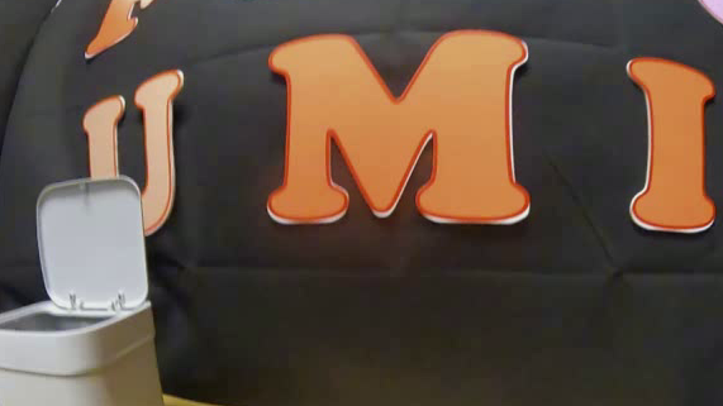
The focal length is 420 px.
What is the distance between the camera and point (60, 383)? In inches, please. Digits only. 11.5
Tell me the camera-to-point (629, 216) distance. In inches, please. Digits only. 19.5
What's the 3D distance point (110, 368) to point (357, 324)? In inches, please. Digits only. 14.1
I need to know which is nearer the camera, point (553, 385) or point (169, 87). point (553, 385)
